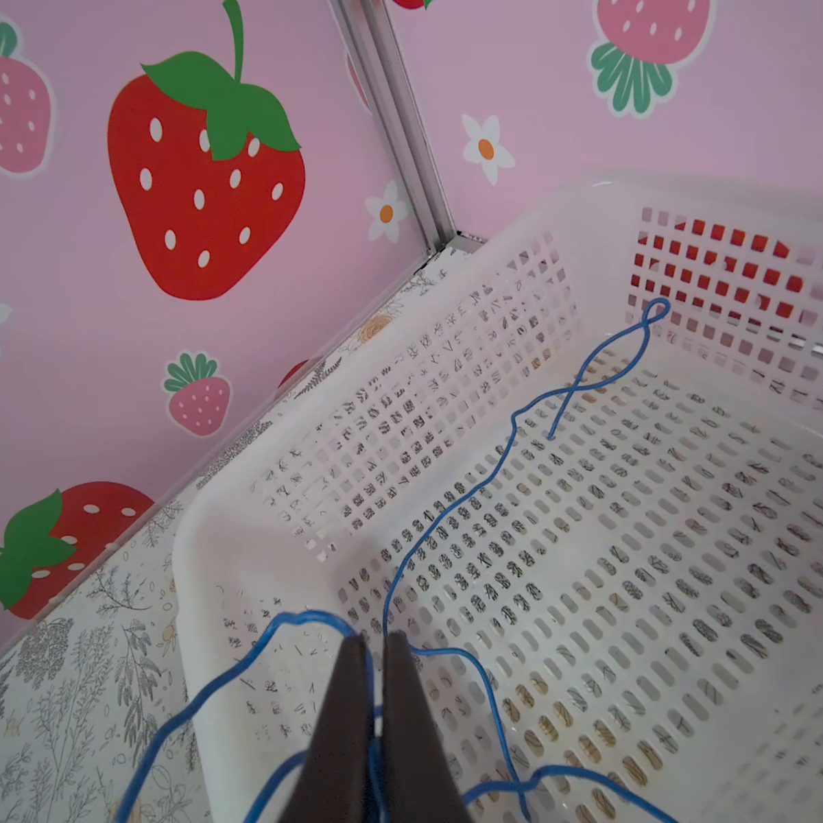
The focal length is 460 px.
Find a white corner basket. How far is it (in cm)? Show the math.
Location: (737, 581)
Edges: (608, 177), (608, 773)
Span in the image = 773 - 177 = 596 px
True span ≈ 29.8 cm
Depth = focal length × true span / span in the image = 460 × 29.8 / 596 = 23.0 cm
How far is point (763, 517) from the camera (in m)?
0.236
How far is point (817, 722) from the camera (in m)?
0.184
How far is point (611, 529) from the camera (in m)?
0.266
